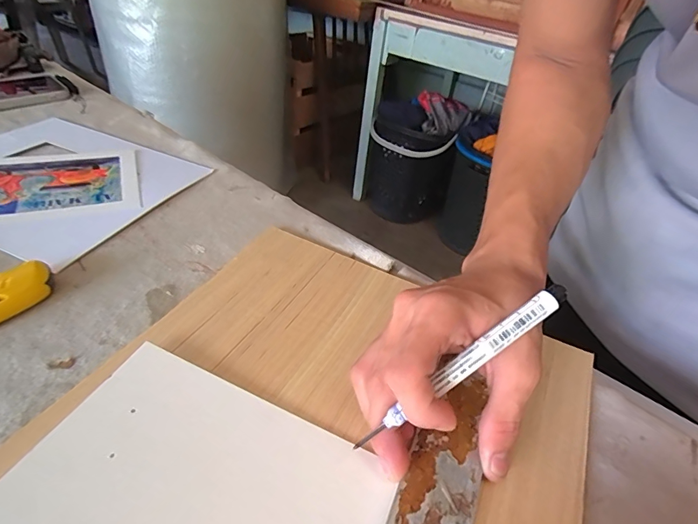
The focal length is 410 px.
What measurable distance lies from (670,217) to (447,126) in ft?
4.518

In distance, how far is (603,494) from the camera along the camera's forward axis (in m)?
0.218

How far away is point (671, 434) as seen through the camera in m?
0.248

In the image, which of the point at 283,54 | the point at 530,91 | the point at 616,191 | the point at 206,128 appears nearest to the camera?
the point at 530,91

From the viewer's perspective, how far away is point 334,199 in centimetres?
205.4

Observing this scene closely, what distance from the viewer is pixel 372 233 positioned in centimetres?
185.0

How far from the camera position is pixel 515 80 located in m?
0.339

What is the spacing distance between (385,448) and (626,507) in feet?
0.430

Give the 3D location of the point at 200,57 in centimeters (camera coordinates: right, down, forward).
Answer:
(-45.4, -62.2, 126.2)

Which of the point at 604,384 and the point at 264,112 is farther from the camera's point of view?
the point at 264,112

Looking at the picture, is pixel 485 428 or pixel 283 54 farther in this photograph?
pixel 283 54

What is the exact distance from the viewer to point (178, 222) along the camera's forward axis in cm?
37.1

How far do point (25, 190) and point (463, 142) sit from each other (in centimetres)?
140.2

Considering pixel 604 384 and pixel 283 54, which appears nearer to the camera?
pixel 604 384

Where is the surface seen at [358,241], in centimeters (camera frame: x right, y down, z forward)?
(0.8, -1.8, 36.4)

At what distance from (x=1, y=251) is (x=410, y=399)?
12.95 inches

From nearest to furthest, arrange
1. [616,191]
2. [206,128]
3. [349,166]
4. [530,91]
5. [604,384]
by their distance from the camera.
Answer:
[604,384], [530,91], [616,191], [206,128], [349,166]

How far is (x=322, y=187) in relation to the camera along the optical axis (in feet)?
6.732

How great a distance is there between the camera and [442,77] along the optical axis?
217.1 centimetres

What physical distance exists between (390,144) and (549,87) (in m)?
1.410

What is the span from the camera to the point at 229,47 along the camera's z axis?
1.342 m

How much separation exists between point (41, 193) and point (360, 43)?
1.944 m

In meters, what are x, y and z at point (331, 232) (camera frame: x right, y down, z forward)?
(-0.016, -0.027, 0.374)
